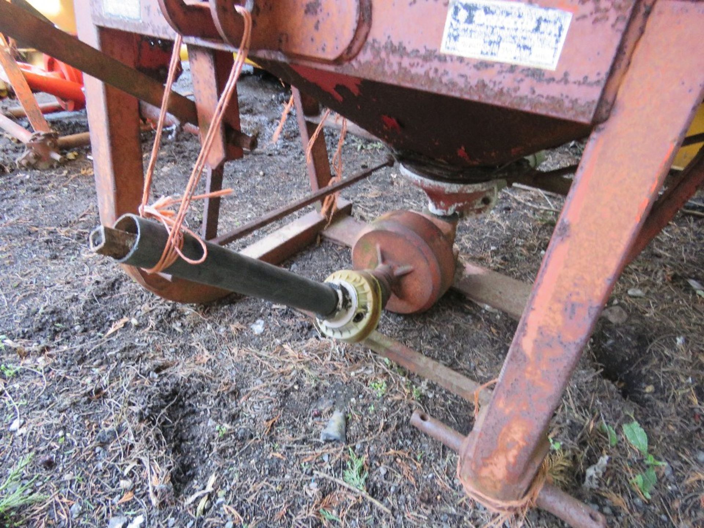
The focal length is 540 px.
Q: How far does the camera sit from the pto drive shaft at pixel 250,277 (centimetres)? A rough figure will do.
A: Relative to the camera, the pto drive shaft at pixel 250,277 sits at a depth of 81 centimetres.
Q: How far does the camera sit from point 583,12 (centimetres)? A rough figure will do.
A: Relative to the camera, point 583,12 sits at a depth of 57 centimetres.
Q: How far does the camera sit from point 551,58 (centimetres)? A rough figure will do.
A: Relative to the camera, point 551,58 sits at a depth of 59 centimetres.
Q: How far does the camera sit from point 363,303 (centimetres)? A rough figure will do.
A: Relative to the camera, point 363,303 sits at a depth of 106 centimetres.
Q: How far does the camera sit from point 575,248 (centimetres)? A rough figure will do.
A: Relative to the camera, point 575,248 sits at a depth of 64 centimetres.
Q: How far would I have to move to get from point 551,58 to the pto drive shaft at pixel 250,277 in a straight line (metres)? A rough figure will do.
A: The Euclidean distance from point 551,58 to the pto drive shaft at pixel 250,277 measures 0.50 metres.
